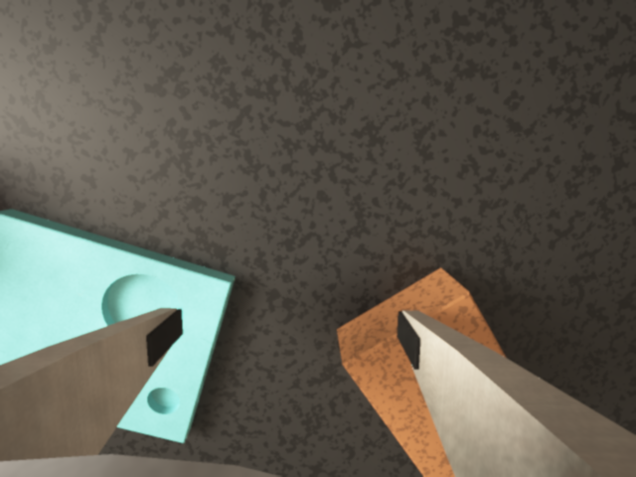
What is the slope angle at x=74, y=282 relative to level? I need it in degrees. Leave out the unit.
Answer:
0
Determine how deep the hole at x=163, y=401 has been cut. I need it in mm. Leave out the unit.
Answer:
5
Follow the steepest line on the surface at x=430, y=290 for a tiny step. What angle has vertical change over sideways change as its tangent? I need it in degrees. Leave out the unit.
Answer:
90
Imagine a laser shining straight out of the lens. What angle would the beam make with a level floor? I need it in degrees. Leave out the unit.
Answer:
75
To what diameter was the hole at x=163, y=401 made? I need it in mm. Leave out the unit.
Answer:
15
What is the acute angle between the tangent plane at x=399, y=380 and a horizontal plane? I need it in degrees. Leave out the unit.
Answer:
0
